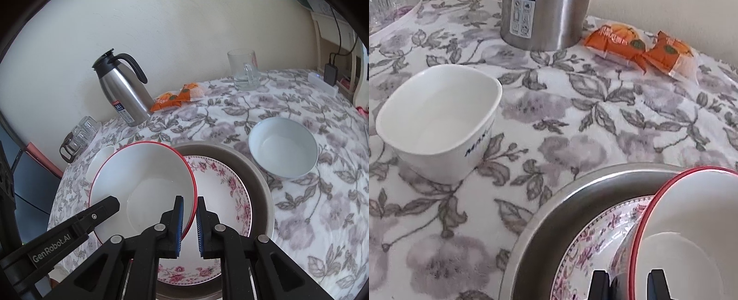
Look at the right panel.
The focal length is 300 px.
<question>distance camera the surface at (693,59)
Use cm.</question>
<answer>38.6 cm</answer>
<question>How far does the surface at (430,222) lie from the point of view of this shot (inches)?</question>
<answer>9.7 in</answer>
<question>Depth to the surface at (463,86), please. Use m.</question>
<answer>0.292 m</answer>
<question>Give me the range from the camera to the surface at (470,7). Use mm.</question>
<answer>504 mm</answer>
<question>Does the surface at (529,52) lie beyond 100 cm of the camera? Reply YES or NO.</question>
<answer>NO</answer>
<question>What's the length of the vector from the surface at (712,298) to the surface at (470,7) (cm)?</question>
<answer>57.2 cm</answer>
